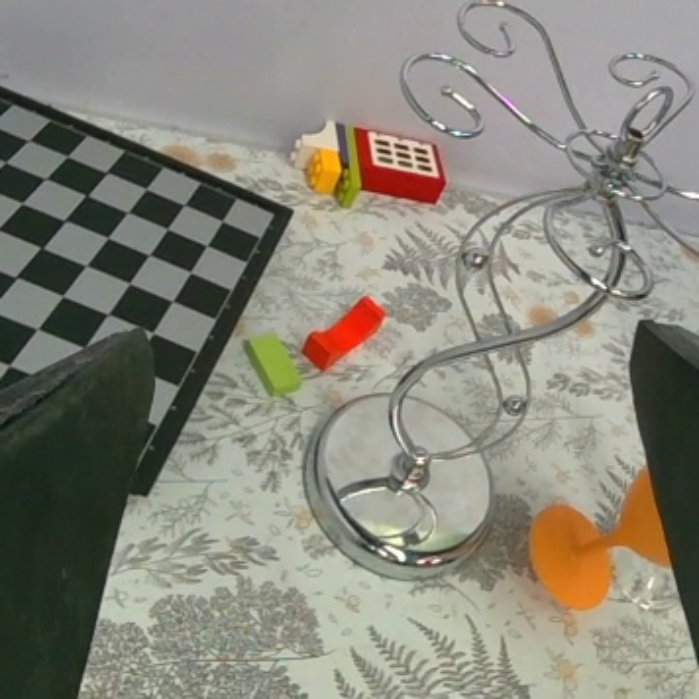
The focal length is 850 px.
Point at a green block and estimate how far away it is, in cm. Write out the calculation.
Pixel: (271, 364)
Edge pixels: (259, 337), (288, 393)
Apparent size = √((288 − 259)² + (393 − 337)²) = 63 px
Actual size ≈ 5.1 cm
Distance from the camera = focal length × actual size ÷ apparent size = 850 × 5.1 ÷ 63 = 68.8 cm
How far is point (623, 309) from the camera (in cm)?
89.1
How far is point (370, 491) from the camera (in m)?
0.599
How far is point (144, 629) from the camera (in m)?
0.499
